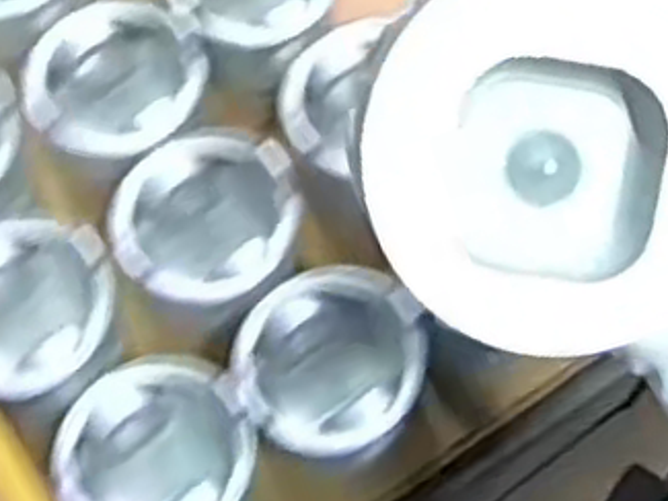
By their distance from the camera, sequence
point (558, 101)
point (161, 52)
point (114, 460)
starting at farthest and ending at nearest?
point (161, 52), point (114, 460), point (558, 101)

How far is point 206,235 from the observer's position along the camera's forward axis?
77.9cm

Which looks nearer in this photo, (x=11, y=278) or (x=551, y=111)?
(x=551, y=111)

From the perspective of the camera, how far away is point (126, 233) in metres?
0.738

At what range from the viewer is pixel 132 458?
2.418 ft

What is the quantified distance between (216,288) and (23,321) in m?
0.124

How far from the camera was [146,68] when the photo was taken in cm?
83.4

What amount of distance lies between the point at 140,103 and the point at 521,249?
1.670 feet

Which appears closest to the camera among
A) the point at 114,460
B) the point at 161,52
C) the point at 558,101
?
the point at 558,101

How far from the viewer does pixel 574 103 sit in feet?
1.151

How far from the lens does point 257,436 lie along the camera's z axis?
0.704 meters

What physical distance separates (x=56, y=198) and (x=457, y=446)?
306mm

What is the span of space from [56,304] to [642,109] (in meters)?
0.527

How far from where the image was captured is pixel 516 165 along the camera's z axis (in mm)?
350

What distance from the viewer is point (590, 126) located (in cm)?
35.2

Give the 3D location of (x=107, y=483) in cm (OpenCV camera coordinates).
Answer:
(-12.8, 13.2, 73.8)

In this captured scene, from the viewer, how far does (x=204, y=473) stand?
74.7cm

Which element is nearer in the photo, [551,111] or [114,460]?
[551,111]

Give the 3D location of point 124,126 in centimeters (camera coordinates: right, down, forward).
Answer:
(-12.7, -7.5, 80.0)

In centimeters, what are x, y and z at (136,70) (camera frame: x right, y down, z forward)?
(-12.4, -11.3, 83.0)

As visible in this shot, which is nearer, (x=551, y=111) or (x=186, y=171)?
(x=551, y=111)

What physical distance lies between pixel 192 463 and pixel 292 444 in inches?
2.76

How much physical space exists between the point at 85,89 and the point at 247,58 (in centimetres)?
10.1
